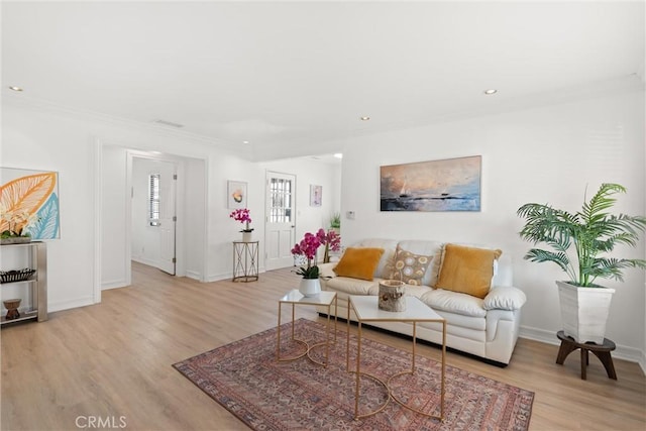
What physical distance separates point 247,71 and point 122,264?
406cm

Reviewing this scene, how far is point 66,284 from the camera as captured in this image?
144 inches

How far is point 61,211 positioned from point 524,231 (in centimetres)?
511

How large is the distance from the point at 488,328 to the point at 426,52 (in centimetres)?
226

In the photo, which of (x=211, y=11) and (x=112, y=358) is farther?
(x=112, y=358)

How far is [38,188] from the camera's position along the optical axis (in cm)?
340

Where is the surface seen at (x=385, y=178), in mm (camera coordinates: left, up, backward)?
(-859, 517, -4109)

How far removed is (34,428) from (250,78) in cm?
279

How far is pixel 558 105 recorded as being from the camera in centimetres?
296

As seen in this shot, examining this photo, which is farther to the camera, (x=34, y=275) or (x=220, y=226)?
(x=220, y=226)

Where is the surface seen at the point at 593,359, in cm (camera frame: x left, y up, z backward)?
(-237, -127, -261)

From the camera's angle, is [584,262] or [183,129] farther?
[183,129]

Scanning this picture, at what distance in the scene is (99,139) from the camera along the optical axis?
3.85 metres

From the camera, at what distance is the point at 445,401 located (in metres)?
2.00

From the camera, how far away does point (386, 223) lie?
4102mm

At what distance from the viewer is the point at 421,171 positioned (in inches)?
150

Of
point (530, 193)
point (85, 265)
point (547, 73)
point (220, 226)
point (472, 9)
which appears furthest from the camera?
point (220, 226)

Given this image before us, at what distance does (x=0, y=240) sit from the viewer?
3.05 metres

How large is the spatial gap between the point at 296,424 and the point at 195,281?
4044 mm

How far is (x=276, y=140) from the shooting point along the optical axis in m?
5.14

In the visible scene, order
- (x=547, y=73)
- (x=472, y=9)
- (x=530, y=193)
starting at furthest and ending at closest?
1. (x=530, y=193)
2. (x=547, y=73)
3. (x=472, y=9)

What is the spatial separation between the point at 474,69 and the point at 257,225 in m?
4.56

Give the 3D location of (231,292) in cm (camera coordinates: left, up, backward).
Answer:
(140, -118, -456)
